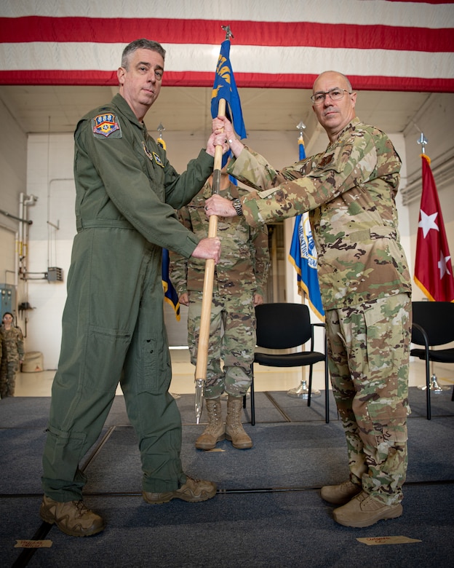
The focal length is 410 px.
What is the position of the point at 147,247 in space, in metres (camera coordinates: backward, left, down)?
(-1.62, 0.31, -0.14)

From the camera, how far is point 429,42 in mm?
3289

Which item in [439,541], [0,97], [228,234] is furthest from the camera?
[0,97]

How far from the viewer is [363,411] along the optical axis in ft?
4.94

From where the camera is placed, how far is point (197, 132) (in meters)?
7.71

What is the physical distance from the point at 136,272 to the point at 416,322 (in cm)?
306

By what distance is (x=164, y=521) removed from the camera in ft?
4.94

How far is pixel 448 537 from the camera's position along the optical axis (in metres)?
1.37

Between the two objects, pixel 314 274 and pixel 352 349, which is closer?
pixel 352 349

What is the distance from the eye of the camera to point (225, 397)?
346 cm

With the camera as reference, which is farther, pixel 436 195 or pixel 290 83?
pixel 436 195

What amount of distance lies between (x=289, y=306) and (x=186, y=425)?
1404 millimetres

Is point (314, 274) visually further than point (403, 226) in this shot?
No

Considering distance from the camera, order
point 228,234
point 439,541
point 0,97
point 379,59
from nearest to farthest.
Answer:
point 439,541, point 228,234, point 379,59, point 0,97

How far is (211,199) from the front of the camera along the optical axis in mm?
1629

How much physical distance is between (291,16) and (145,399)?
3151 millimetres

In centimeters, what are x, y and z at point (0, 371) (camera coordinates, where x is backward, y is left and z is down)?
(-495, 273, 105)

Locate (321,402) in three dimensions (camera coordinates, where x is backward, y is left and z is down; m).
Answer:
(-3.62, -0.84, 1.04)

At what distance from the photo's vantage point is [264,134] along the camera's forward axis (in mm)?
7793

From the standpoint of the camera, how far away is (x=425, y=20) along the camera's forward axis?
10.8 feet

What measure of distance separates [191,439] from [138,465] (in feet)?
1.65

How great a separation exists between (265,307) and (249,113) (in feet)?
15.9

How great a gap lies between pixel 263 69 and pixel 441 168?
14.0 ft
